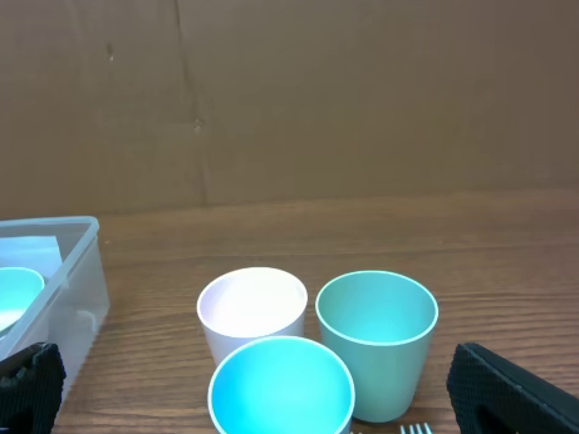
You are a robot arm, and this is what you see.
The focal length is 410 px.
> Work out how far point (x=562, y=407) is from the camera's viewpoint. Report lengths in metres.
roughly 0.068 metres
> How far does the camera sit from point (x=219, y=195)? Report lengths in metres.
roughly 0.623 metres
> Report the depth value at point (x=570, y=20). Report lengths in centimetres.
roughly 54.4 centimetres
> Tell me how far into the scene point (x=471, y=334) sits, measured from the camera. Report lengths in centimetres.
roughly 36.3 centimetres
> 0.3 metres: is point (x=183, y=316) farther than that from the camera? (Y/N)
Y
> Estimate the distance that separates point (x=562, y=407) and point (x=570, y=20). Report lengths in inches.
roughly 24.8 inches
